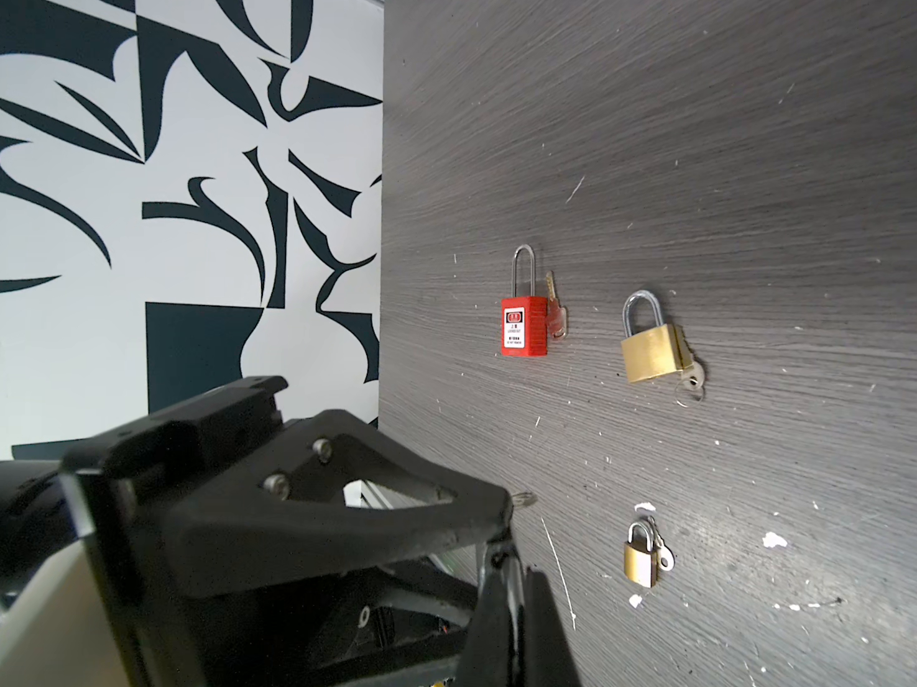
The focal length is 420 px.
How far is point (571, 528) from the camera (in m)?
0.322
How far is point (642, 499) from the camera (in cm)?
27.0
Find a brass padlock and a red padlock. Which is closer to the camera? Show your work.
Brass padlock: pixel (656, 353), depth: about 24.8 cm
Red padlock: pixel (524, 311), depth: about 33.4 cm
Compare the depths: 24.8 < 33.4
Answer: brass padlock
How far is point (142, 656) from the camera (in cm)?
11.0
